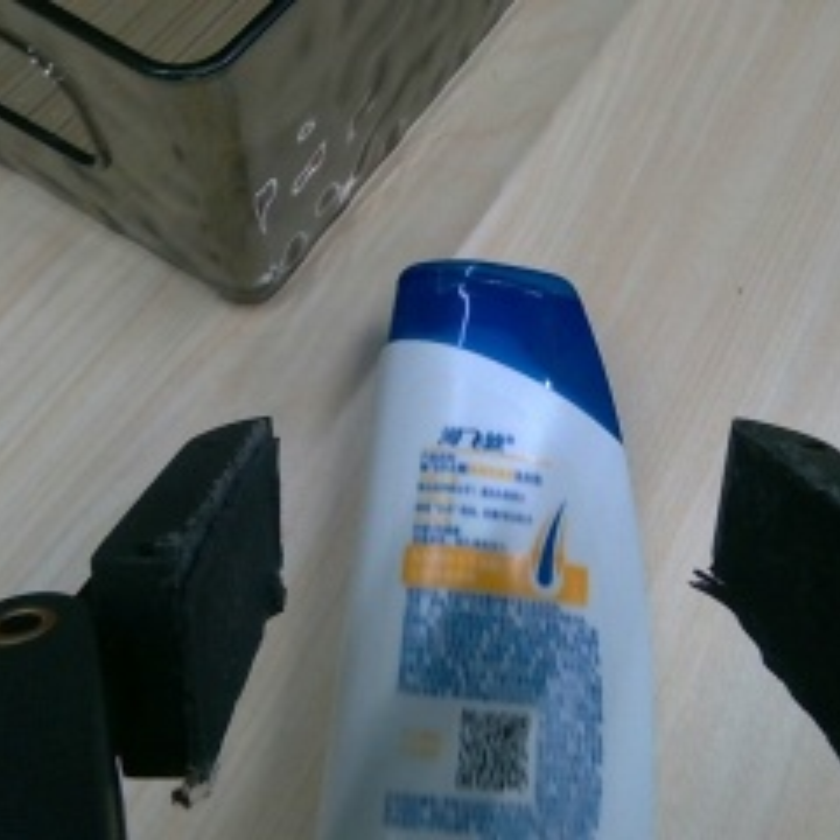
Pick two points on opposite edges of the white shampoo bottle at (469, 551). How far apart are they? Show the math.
Actual span ≈ 5.7 cm
Endpoints: (355, 551), (638, 551)
Span in pixels = 638 - 355 = 283 px
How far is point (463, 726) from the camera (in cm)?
12.9
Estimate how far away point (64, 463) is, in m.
0.178
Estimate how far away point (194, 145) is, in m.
0.141
